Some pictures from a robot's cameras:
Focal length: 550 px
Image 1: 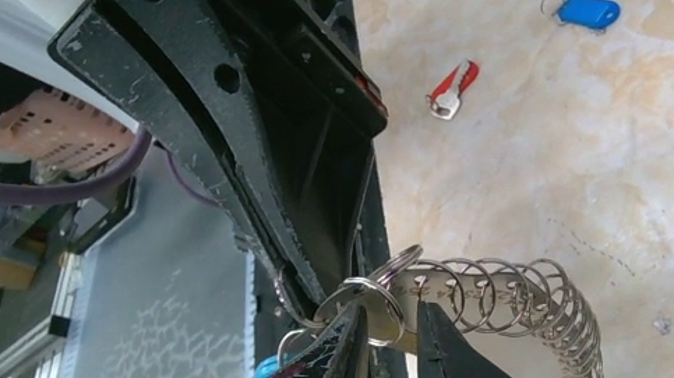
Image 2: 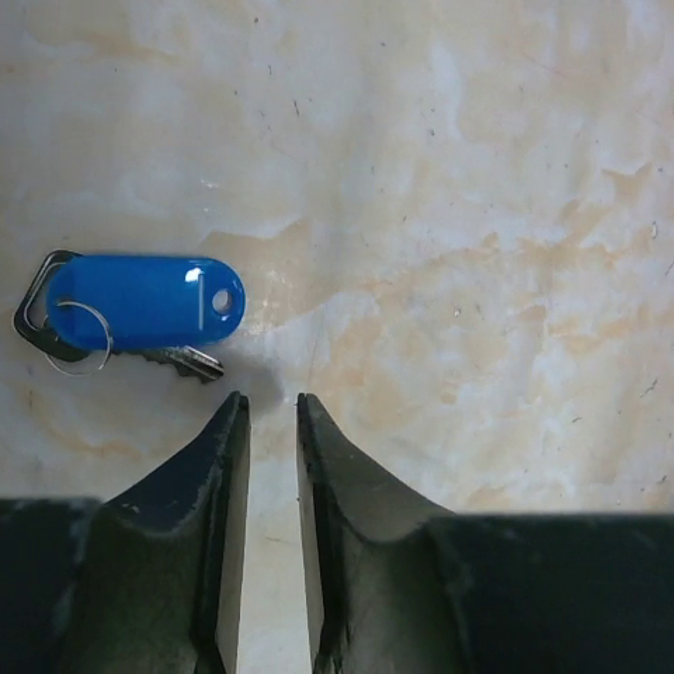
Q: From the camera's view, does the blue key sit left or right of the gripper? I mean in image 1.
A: right
